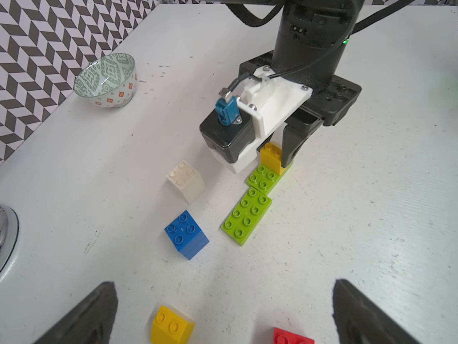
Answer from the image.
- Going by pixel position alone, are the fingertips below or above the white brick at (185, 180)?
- Below.
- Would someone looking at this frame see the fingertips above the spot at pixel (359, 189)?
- No.
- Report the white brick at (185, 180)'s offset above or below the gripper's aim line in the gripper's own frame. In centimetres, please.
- Down by 6.1 centimetres.
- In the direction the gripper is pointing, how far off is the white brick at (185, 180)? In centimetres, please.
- 16.9 centimetres.
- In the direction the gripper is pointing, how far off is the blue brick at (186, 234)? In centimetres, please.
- 11.5 centimetres.
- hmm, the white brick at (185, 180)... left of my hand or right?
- Left.
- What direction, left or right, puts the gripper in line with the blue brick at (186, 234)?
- Left.
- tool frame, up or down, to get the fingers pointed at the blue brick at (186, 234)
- Down.
